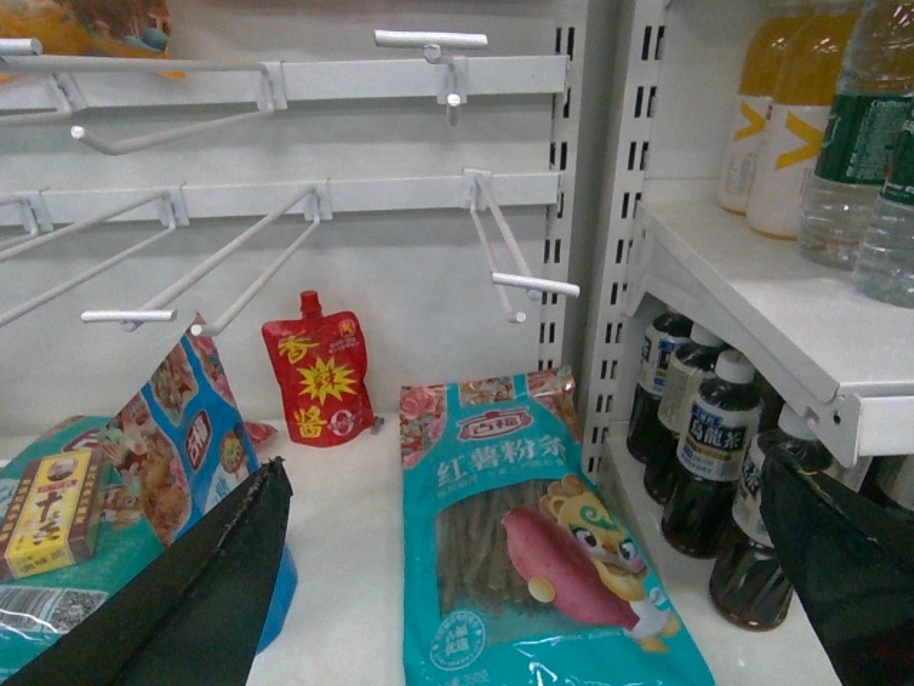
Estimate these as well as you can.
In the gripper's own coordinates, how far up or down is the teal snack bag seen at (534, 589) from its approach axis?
28.5 cm down
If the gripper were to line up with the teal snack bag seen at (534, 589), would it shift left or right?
right
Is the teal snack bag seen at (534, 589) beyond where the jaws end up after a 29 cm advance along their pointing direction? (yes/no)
no
